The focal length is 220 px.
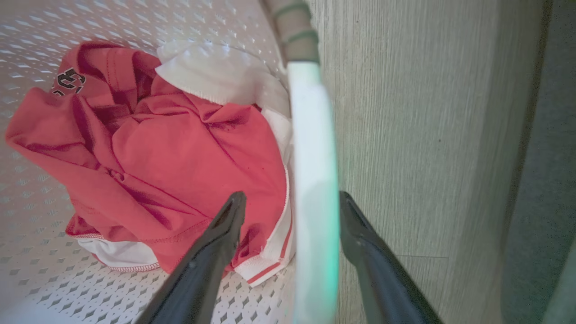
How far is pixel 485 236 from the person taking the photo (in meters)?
0.21

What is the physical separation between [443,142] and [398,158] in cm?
4.0

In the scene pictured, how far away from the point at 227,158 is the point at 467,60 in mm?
213

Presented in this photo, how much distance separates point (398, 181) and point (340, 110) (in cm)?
8.7

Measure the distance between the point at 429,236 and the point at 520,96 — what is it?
0.473 feet

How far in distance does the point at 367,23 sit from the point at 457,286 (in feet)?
0.89

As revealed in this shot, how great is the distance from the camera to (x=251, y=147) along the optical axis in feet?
0.56

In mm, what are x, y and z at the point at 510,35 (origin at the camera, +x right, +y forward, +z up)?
(180, 171, 100)

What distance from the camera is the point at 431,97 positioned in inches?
7.56

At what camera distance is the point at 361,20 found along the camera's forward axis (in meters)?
0.19

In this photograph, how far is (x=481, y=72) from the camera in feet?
0.60

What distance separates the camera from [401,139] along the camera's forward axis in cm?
20.3

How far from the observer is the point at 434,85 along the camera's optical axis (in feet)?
0.62

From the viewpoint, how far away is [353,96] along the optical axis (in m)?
0.21

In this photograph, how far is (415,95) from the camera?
0.19 m

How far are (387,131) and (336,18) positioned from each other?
11.0 centimetres

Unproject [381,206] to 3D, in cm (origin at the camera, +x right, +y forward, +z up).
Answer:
(9.2, 21.8, -4.6)

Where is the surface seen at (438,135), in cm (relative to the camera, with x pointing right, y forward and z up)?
(13.4, 19.6, 2.2)
